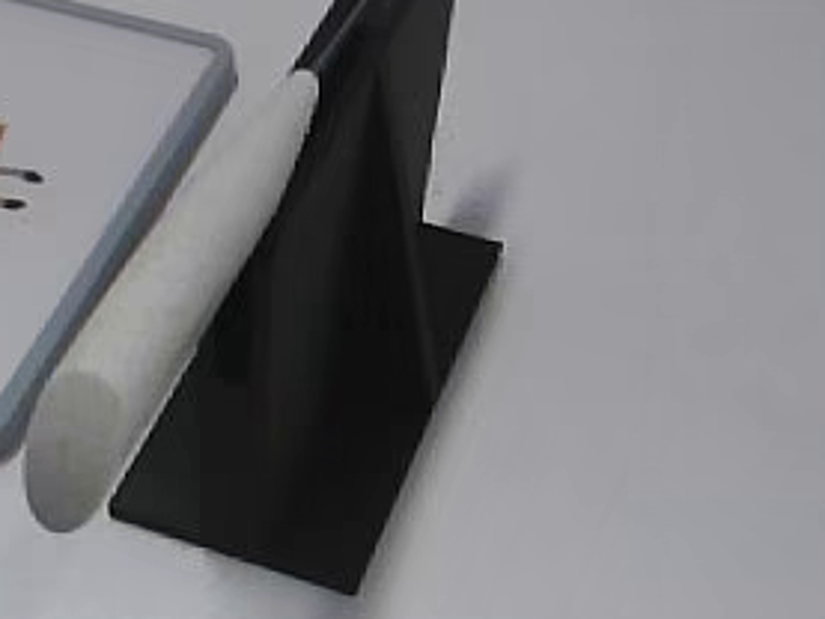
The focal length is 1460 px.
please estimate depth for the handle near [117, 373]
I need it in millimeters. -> 259mm from the camera.
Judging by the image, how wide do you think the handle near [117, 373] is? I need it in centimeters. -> That'd be about 1.8cm.
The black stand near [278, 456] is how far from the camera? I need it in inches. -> Roughly 15.7in.
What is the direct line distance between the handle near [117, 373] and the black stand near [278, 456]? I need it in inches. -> Looks like 5.6in.
